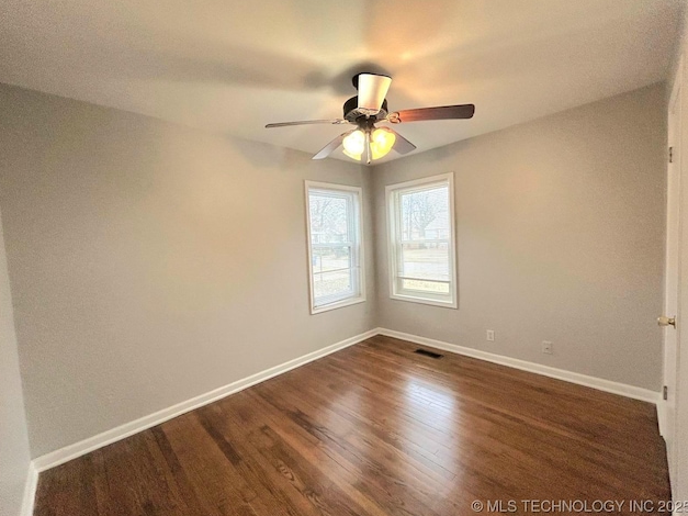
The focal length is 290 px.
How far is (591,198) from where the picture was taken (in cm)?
243

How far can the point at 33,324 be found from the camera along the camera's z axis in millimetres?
1836

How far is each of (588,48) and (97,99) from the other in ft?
10.4

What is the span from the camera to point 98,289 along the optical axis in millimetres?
2061

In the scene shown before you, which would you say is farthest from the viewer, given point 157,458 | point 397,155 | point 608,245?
point 397,155

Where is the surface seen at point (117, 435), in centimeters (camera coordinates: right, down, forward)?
(-168, 132, 214)

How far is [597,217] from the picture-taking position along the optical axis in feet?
7.93

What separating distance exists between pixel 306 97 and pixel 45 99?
1700 millimetres

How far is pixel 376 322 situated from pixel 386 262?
905 millimetres

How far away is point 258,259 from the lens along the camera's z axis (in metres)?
2.95

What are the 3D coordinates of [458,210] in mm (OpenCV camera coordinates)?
(1309, -549, 3305)

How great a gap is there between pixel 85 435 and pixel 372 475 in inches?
79.3

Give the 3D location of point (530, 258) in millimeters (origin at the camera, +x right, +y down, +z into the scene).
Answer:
(1819, 5, 2810)

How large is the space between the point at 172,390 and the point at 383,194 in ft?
10.6

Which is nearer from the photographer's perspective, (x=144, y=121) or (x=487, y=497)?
(x=487, y=497)

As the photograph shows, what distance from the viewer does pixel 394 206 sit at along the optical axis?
398cm

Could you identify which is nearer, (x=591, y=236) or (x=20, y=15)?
(x=20, y=15)

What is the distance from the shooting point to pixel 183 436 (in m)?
2.14

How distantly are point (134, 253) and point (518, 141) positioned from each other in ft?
11.6

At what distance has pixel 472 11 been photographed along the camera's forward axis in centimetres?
137

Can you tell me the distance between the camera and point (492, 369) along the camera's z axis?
2953 mm

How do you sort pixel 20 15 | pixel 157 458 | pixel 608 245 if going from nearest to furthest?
pixel 20 15 → pixel 157 458 → pixel 608 245

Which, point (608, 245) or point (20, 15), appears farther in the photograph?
point (608, 245)
